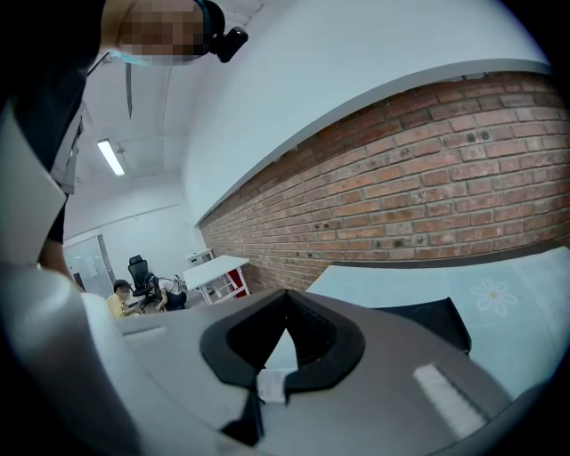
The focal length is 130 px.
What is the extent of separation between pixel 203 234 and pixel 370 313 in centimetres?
367.7

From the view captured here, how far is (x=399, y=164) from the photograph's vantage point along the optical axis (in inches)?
15.61

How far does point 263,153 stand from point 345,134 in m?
0.431

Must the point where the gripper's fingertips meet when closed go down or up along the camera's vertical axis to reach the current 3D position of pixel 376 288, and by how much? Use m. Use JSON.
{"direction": "down", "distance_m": 0.171}

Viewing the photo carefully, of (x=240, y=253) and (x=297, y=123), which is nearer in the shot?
(x=297, y=123)

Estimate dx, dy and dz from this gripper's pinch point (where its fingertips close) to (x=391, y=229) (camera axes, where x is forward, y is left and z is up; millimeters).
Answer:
(376, -450, 35)

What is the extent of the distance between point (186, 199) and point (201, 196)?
6.065ft

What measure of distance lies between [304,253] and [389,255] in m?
0.503

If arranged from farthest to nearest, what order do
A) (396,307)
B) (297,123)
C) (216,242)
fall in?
(216,242) > (297,123) > (396,307)

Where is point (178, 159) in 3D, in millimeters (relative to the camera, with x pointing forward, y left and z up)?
(2643, 2703, 1642)

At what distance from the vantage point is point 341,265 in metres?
0.641

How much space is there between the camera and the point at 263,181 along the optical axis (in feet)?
3.124

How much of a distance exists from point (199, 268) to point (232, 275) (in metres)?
0.465

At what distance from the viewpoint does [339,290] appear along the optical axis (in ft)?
1.521

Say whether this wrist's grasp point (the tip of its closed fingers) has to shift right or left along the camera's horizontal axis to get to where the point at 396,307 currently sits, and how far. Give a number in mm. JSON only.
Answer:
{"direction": "right", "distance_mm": 258}

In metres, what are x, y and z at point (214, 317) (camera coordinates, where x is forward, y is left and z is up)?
(0.060, 0.040, -0.051)

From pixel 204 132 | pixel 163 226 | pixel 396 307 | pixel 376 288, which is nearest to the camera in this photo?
pixel 396 307

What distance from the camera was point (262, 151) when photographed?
0.688 metres

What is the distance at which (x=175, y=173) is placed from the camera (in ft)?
9.812

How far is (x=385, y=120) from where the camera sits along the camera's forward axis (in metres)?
0.372

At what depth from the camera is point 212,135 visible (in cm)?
109.1

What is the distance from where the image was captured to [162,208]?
2762 mm

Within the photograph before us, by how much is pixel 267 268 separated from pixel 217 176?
1.022 meters

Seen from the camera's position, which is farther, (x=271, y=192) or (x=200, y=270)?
(x=200, y=270)

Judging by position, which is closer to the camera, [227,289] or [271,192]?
[271,192]

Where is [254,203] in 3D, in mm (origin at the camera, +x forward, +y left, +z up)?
(1110, 271, 184)

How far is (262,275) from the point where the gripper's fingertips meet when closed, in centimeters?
138.3
